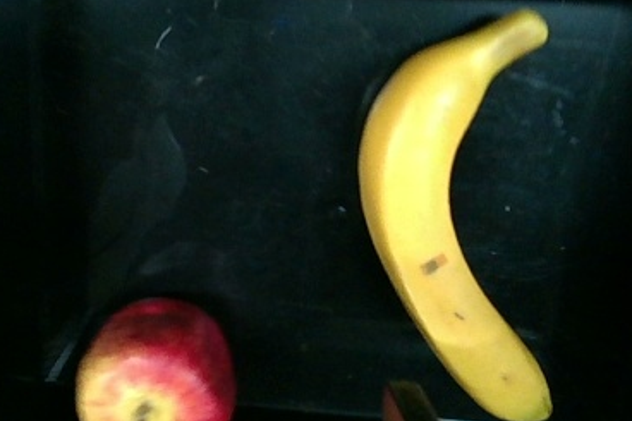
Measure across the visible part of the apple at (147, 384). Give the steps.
Actual size ≈ 7.1 cm
Opposite edges: (76, 384), (236, 384)
Apparent size = 236 - 76 = 160 px
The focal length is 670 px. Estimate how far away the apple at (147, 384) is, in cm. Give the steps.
Distance from the camera = focal length · actual size / apparent size = 670 · 7.1 / 160 = 29.7 cm
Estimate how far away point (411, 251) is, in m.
0.276
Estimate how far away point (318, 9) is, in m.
0.296
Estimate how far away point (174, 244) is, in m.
0.333
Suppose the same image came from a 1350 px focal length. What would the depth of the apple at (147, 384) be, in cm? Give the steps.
Distance from the camera = focal length · actual size / apparent size = 1350 · 7.1 / 160 = 59.9 cm
